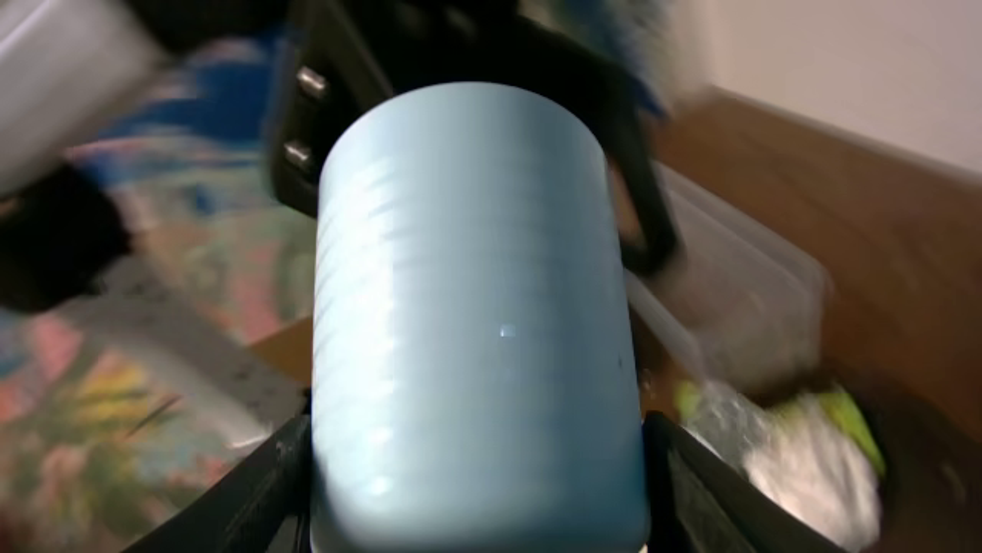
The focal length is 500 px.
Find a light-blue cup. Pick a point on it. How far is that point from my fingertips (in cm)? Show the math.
Where the fingertips would meet: pixel (485, 457), depth ≈ 9.5 cm
Light-blue cup: pixel (479, 415), depth ≈ 7.9 cm
Forward = object depth − fingertip depth = 7.9 − 9.5 = -1.6 cm
Right of the fingertips ≈ -0.1 cm
Down from the fingertips ≈ -1.2 cm
Distance = √(forward² + right² + down²) = √((-1.6)² + (-0.1)² + (-1.2)²) = 2.0 cm
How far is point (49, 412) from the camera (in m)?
1.11
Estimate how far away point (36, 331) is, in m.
1.01
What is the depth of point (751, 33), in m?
0.80
